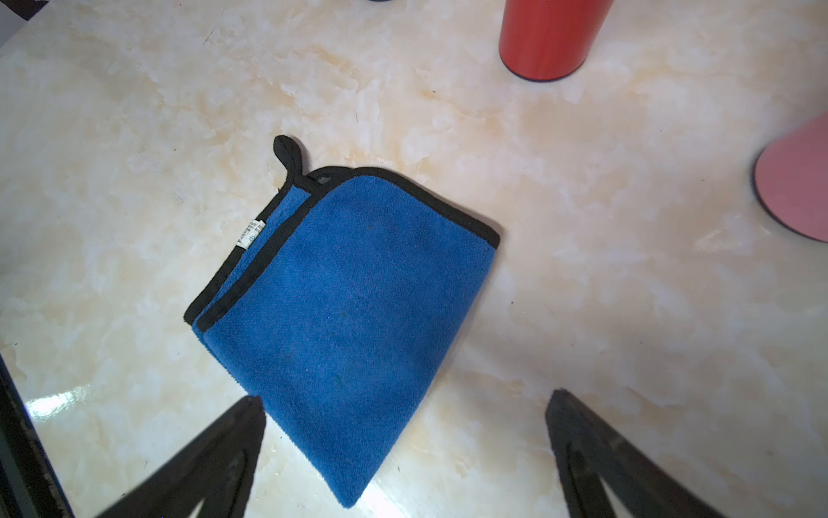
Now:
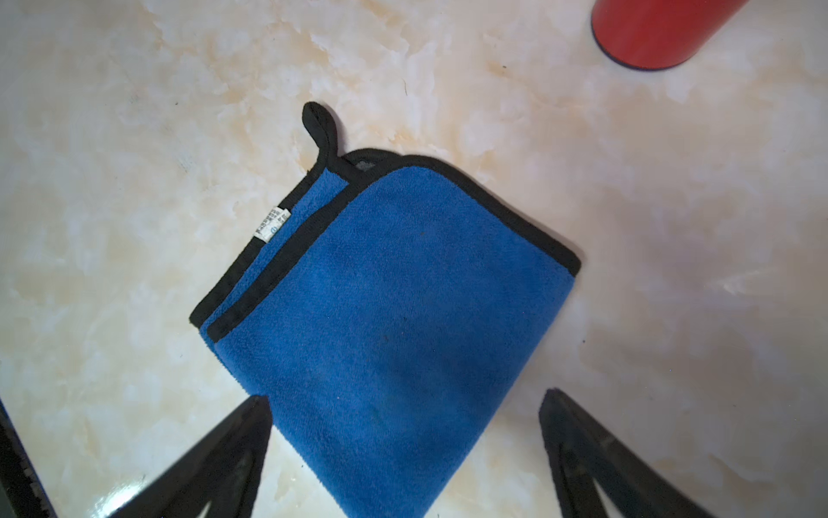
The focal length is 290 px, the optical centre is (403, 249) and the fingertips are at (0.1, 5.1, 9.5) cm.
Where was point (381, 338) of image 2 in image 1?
[340, 316]
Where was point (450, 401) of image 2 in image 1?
[399, 362]
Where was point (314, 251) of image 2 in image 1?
[284, 251]
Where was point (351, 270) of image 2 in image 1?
[315, 263]
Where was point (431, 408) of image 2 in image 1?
[384, 370]
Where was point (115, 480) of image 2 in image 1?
[121, 468]
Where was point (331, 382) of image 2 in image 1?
[301, 358]
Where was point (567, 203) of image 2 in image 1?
[490, 191]
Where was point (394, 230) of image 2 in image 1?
[348, 227]
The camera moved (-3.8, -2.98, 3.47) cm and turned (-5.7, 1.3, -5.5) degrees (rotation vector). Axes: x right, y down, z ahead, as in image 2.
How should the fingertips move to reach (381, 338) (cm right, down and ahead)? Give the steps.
Match in image 1: (340, 316)
Lens distortion: small
Corrected for the turn = (340, 316) rotated by (5.7, -1.3, 5.5) degrees = (329, 280)
Parallax in y = 280 − 338 = -58 px
Pixels from centre = 280 − 249 = 31 px
Depth = (focal length × move down − pixels from centre × move ahead) ÷ parallax = (290 × (-2.98) − 31 × 3.47) ÷ (-58) = (-864.2 − 107.57) ÷ (-58) = -971.77 ÷ (-58) = 16.8 cm
Right of the camera ≈ -1.3 cm
Down from the camera ≈ 4.8 cm
From the fingertips = (right, down, depth) − fingertips = (-1.3, 4.8, 16.8) − (0.1, 5.1, 9.5) = (-1.4, -0.3, 7.3) cm
Is that point where the fingertips would close? no
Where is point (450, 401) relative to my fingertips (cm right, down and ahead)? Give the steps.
Match in image 1: (399, 362)
Lens distortion: small
Corrected for the turn = (399, 362) rotated by (5.7, -1.3, 5.5) degrees = (384, 329)
Parallax in y = 329 − 401 = -72 px
Pixels from centre = 329 − 249 = 80 px
Depth = (focal length × move down − pixels from centre × move ahead) ÷ parallax = (290 × (-2.98) − 80 × 3.47) ÷ (-72) = (-864.2 − 277.6) ÷ (-72) = -1141.8 ÷ (-72) = 15.9 cm
Right of the camera ≈ 2.5 cm
Down from the camera ≈ 7.8 cm
From the fingertips = (right, down, depth) − fingertips = (2.5, 7.8, 15.9) − (0.1, 5.1, 9.5) = (2.4, 2.7, 6.4) cm
Is that point where the fingertips would close? no
